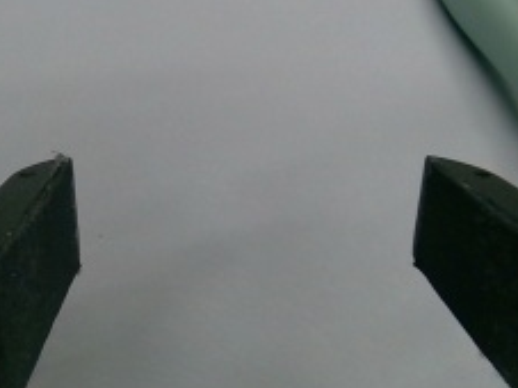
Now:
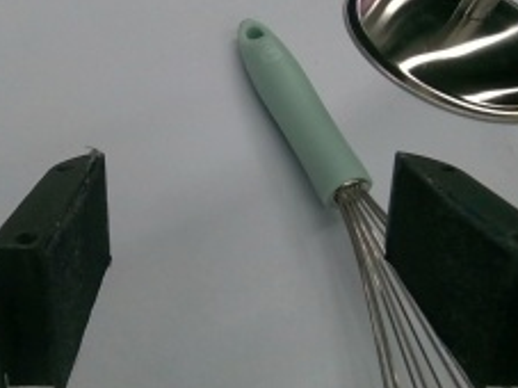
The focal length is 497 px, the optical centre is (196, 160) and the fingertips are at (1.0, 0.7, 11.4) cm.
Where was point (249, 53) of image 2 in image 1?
out of view
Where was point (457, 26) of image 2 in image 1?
out of view
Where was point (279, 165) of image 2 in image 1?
[484, 96]
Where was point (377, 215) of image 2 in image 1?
out of view
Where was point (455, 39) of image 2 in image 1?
out of view
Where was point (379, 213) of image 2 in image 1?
out of view
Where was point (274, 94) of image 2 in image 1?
[482, 18]
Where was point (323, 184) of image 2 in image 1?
out of view
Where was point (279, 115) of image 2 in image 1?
[485, 41]
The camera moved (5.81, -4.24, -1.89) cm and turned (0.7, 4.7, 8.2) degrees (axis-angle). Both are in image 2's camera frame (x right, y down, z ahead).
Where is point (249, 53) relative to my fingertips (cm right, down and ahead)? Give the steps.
Match in image 1: out of view, so can't triangulate
Depth ≈ 26.0 cm
Right of the camera = (x − centre x) × depth ÷ focal length = (249 − 196) × 26.0 ÷ 497 = 2.8 cm
Down from the camera = (y − centre y) × depth ÷ focal length = (53 − 160) × 26.0 ÷ 497 = -5.6 cm
Offset = (right, down, depth) − fingertips = (2.8, -5.6, 26.0) − (1.0, 0.7, 11.4) = (1.8, -6.3, 14.6) cm
If I closed now, would that point be between the fingertips? no
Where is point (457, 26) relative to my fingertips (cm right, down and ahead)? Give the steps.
Match in image 1: out of view, so can't triangulate
Depth ≈ 30.8 cm
Right of the camera ≈ 16.3 cm
Down from the camera ≈ -8.4 cm
Offset = (right, down, depth) − fingertips = (16.3, -8.4, 30.8) − (1.0, 0.7, 11.4) = (15.3, -9.1, 19.4) cm
If I closed now, would that point be between the fingertips? no
